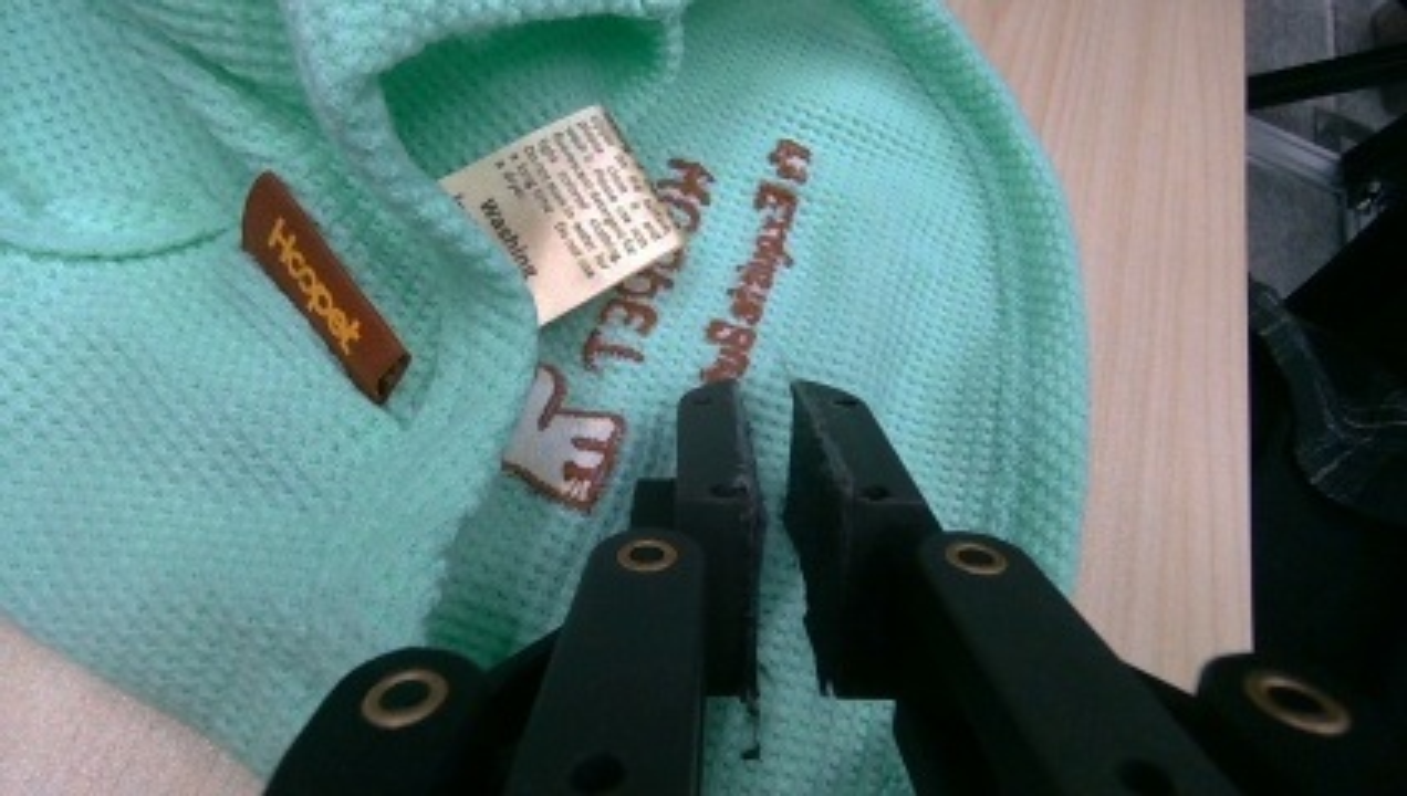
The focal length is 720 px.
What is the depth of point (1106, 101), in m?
0.165
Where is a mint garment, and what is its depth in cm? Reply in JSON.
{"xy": [260, 529], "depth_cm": 8.5}
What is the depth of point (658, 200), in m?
0.104
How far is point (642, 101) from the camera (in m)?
0.111
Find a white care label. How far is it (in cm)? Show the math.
Location: (555, 194)
Opposite edges: (523, 142), (604, 287)
Size in pixels = sqrt((604 - 523)^2 + (287 - 142)^2) = 166 px
Actual size: about 2.2 cm
Distance from the camera = focal length * actual size / size in pixels = 720 * 2.2 / 166 = 9.5 cm
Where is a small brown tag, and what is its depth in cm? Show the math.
Location: (287, 243)
Opposite edges: (250, 196), (391, 389)
Size in pixels = sqrt((391 - 250)^2 + (389 - 196)^2) = 239 px
Actual size: about 2.9 cm
Distance from the camera = focal length * actual size / size in pixels = 720 * 2.9 / 239 = 8.7 cm
